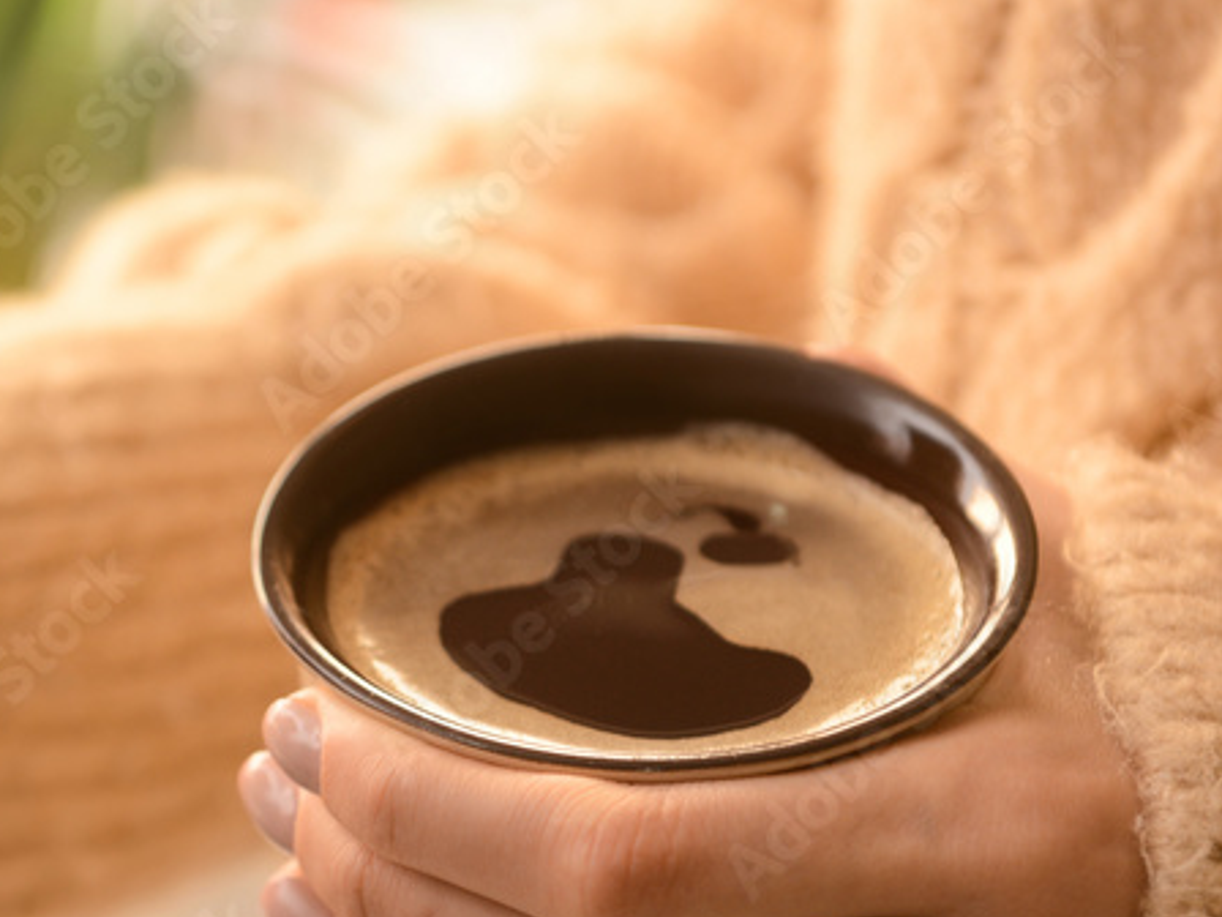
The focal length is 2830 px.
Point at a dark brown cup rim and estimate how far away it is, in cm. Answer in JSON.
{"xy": [634, 410], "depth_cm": 33.7}
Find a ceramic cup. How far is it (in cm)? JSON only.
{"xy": [639, 708], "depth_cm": 30.5}
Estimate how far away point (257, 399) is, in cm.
42.8
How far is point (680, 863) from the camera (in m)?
0.283
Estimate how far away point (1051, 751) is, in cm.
29.8
